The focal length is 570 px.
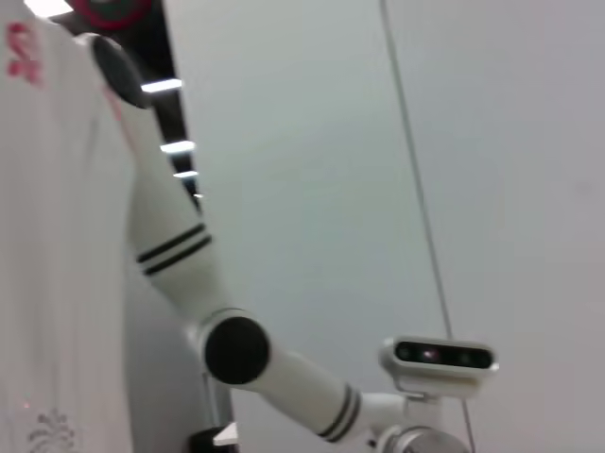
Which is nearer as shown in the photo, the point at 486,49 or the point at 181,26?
the point at 486,49

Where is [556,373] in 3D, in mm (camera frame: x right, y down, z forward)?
(344, 202, 803)

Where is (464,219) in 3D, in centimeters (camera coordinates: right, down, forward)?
(22.4, -1.2, 82.6)

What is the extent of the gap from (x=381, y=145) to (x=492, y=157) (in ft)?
0.52

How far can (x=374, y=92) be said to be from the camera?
85.4cm

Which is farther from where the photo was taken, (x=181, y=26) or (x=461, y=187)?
(x=181, y=26)

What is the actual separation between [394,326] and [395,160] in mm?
245

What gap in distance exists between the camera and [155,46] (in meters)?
2.87

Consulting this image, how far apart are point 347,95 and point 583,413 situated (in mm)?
560

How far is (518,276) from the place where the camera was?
0.82 meters

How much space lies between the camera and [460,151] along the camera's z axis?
828mm

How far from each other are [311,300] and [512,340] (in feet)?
0.97

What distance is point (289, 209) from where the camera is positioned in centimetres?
88.9

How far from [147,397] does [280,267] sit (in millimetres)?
1458

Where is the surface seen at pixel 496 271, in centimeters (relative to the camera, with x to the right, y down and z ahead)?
(26.9, 6.2, 82.2)

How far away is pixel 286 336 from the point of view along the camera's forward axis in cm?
87.4

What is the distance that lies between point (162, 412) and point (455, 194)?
170.8cm

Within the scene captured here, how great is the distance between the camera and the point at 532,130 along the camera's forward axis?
31.82 inches

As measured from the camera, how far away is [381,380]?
32.51 inches

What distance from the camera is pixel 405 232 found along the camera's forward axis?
84.0 cm

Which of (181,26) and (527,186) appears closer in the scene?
(527,186)
